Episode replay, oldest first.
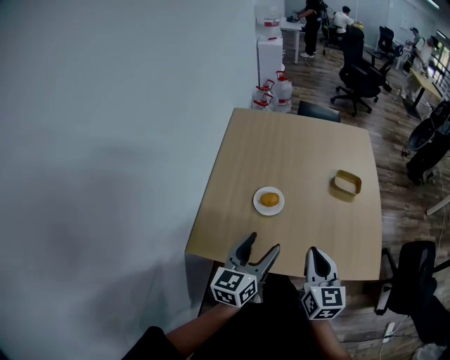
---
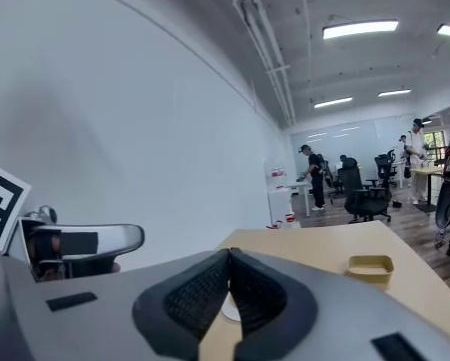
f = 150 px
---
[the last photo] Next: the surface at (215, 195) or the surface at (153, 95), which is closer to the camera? surface at (153, 95)
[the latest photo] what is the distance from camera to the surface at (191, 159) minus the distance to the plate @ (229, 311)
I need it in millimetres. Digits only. 422
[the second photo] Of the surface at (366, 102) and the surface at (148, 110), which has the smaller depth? surface at (148, 110)
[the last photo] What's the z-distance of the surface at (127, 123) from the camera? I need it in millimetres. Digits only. 492
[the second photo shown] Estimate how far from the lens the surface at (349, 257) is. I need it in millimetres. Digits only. 481
